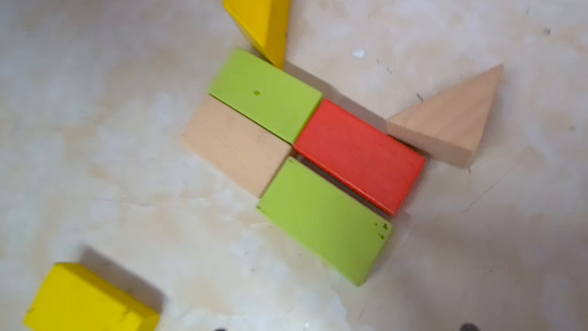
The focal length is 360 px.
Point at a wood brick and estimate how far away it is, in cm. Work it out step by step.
Location: (234, 143)
Endpoints: (218, 170), (251, 120)
Size in pixels = √((251 - 218)² + (170 - 120)²) = 60 px
True size ≈ 2.9 cm
Distance = focal length × true size / size in pixels = 360 × 2.9 / 60 = 17.4 cm
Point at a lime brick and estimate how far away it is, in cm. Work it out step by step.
Location: (264, 94)
Endpoints: (249, 119), (280, 70)
Size in pixels = √((280 - 249)² + (119 - 70)²) = 58 px
True size ≈ 3.0 cm
Distance = focal length × true size / size in pixels = 360 × 3.0 / 58 = 18.6 cm
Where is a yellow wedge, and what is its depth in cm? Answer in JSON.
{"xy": [262, 7], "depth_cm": 19.1}
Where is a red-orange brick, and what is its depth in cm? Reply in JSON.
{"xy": [359, 153], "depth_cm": 17.3}
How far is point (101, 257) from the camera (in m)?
0.20
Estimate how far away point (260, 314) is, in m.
0.17
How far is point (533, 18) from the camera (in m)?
0.19
